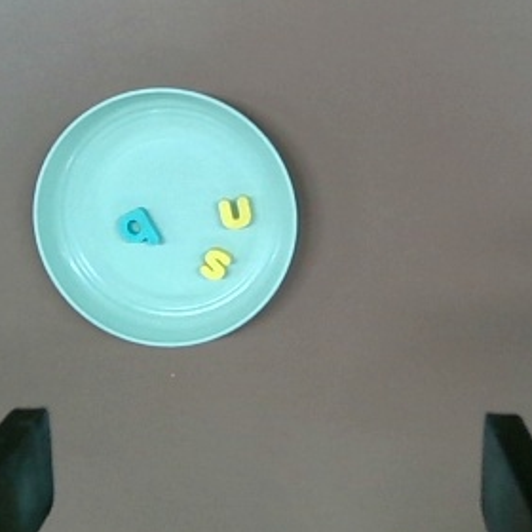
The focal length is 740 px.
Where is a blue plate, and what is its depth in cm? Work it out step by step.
Pixel: (171, 154)
Edges: (35, 217), (297, 217)
Apparent size = 297 − 35 = 262 px
True size ≈ 19.8 cm
Distance from the camera = focal length × true size / apparent size = 740 × 19.8 / 262 = 55.9 cm
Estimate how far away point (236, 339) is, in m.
0.589
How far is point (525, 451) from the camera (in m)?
0.129
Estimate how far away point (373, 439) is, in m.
0.601
